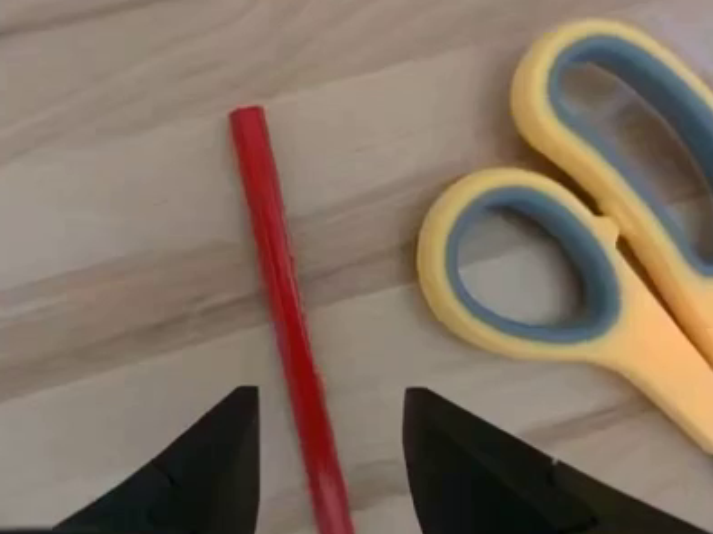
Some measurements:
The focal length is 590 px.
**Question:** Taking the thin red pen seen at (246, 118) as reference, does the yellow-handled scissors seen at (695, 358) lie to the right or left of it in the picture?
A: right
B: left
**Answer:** A: right

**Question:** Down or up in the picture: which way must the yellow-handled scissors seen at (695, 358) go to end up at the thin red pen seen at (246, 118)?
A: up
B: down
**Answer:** A: up

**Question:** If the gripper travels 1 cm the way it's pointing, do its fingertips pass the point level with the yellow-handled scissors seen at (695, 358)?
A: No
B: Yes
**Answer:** A: No

